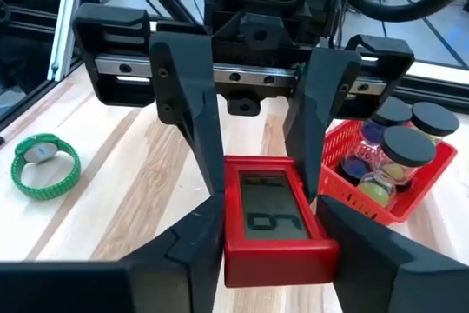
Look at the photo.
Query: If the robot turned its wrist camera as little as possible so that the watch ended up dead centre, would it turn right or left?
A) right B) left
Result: B) left
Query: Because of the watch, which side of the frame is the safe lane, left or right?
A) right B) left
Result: A) right
